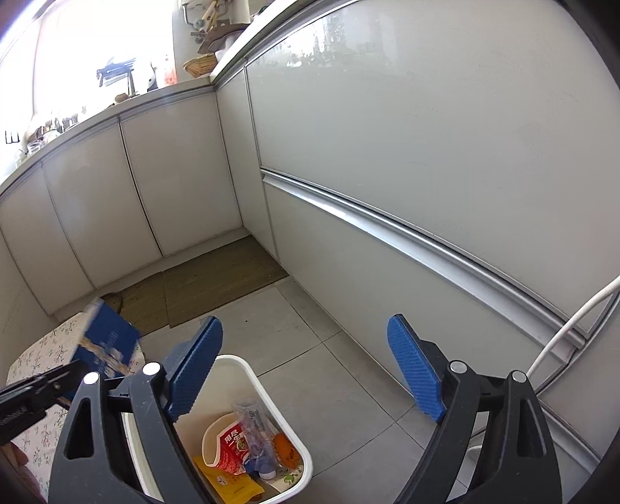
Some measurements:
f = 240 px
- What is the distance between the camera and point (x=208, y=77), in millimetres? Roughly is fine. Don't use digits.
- six hundred seventy-four millimetres
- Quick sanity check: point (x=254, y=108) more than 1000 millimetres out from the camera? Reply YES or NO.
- NO
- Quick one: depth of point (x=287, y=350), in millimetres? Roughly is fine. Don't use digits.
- six hundred fourteen millimetres
